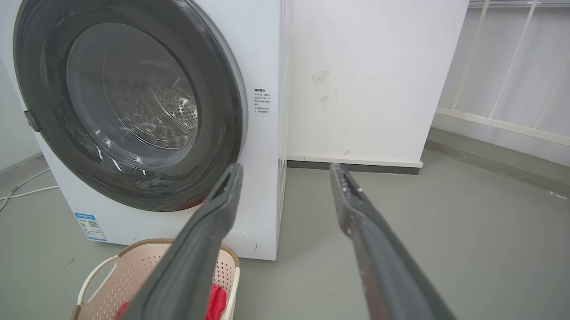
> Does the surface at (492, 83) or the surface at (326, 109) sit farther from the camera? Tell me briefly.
I think the surface at (492, 83).
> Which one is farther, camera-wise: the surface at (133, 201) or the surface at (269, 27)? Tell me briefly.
I think the surface at (133, 201).
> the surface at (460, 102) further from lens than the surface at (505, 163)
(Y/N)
Y
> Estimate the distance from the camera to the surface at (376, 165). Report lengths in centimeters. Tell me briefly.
The surface at (376, 165) sits about 116.9 centimetres away.
